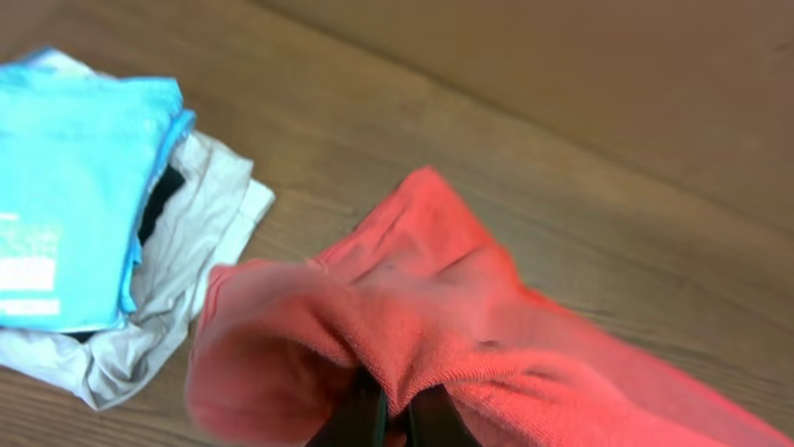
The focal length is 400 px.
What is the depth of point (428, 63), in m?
0.606
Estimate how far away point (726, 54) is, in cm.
44.2
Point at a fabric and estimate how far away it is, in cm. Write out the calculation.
Location: (92, 129)
Endpoints: (96, 78), (96, 329)
Size in pixels = 329 - 78 = 251 px
Actual size ≈ 22.0 cm
Distance from the camera = focal length × actual size / size in pixels = 400 × 22.0 / 251 = 35.1 cm
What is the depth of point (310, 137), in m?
0.544
